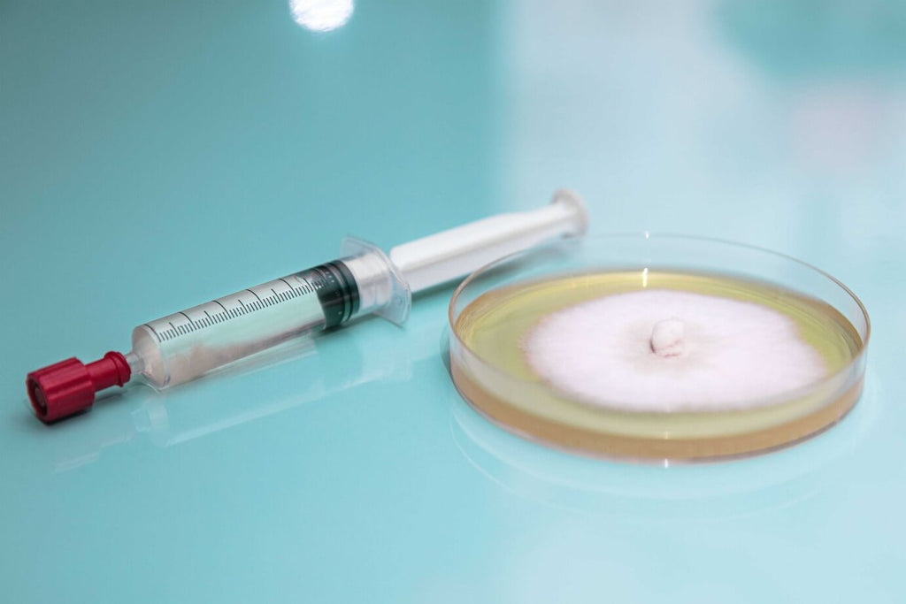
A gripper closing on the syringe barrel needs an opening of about 1.4 centimeters.
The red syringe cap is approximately 1.1 centimeters in width.
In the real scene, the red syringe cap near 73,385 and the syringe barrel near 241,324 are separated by 4.1 centimeters, point to point.
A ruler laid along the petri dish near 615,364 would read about 8.9 centimeters.
